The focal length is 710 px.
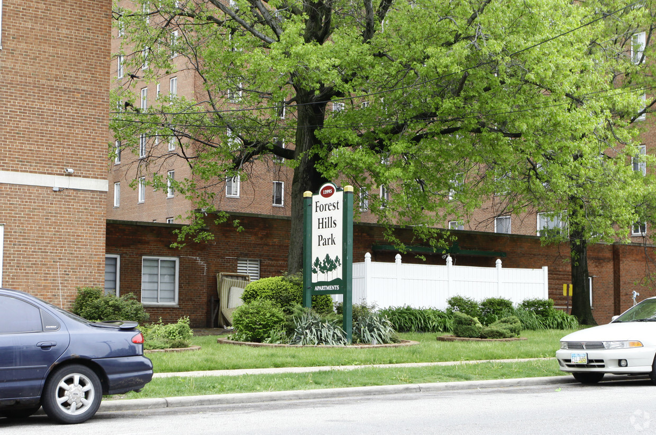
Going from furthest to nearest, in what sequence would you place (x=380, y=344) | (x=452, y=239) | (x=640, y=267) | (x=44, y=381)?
(x=640, y=267)
(x=452, y=239)
(x=380, y=344)
(x=44, y=381)

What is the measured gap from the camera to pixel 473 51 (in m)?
18.1

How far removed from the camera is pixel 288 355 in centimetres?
1370

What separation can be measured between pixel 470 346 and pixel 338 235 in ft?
12.9

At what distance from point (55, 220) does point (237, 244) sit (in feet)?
31.2

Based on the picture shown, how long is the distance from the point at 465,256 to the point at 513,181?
664 centimetres

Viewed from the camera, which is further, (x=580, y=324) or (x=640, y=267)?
(x=640, y=267)

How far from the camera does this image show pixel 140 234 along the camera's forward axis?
23328mm

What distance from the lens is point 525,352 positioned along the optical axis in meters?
15.3

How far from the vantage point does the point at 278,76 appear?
64.2 feet

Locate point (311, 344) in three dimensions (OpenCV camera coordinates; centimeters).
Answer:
(-36, 283, 1569)

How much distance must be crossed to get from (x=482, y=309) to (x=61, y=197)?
14.0 meters

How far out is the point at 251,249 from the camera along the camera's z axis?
25297 mm

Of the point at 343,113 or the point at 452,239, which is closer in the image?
the point at 343,113

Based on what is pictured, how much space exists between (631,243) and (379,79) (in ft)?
71.8

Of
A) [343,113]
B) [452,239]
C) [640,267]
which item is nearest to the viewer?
[343,113]

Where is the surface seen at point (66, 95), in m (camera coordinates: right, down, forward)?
(-6.07, -2.82, 16.41)

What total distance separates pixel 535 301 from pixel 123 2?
33.8m

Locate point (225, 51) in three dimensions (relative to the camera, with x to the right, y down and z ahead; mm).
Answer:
(-3327, -5389, 22859)

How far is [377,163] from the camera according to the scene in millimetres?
19969

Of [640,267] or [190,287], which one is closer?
[190,287]

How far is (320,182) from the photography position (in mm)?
21953

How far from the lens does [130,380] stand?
8.49 meters
